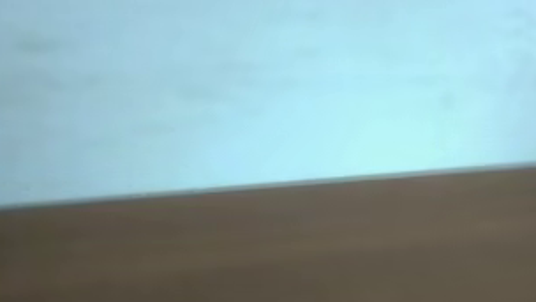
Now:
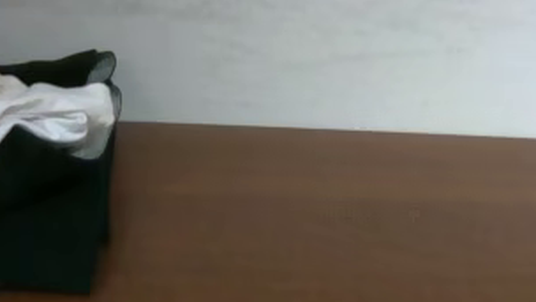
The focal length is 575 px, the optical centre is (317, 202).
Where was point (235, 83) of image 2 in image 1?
[36, 163]
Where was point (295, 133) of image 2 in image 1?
[106, 203]
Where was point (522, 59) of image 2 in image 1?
[311, 112]
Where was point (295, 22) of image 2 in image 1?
[90, 99]
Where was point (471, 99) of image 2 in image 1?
[271, 151]
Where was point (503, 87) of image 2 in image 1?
[298, 137]
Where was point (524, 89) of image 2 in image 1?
[317, 137]
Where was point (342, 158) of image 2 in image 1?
[155, 226]
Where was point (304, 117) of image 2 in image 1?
[113, 185]
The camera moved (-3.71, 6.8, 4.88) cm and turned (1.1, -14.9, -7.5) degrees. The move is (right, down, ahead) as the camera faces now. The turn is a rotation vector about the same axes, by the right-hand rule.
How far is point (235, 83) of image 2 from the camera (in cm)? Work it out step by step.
In image 1: (36, 163)
Lens distortion: small
Without the rotation = (36, 163) rotated by (-1.1, 14.9, 7.5) degrees = (210, 153)
Disparity in y = 153 - 83 = 70 px
Pixels from centre = 153 - 202 = -49 px
Depth = (focal length · move down - pixels from centre · move ahead) / disparity = (575 · 6.8 - (-49) · 4.88) / 70 = (3910 - (-239.12)) / 70 = 4149.12 / 70 = 59.3 cm
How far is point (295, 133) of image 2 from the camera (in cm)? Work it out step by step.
In image 1: (106, 203)
Lens distortion: small
Without the rotation = (106, 203) rotated by (-1.1, 14.9, 7.5) degrees = (265, 197)
Disparity in y = 197 - 133 = 64 px
Pixels from centre = 197 - 202 = -5 px
Depth = (focal length · move down - pixels from centre · move ahead) / disparity = (575 · 6.8 - (-5) · 4.88) / 64 = (3910 - (-24.4)) / 64 = 3934.4 / 64 = 61.5 cm
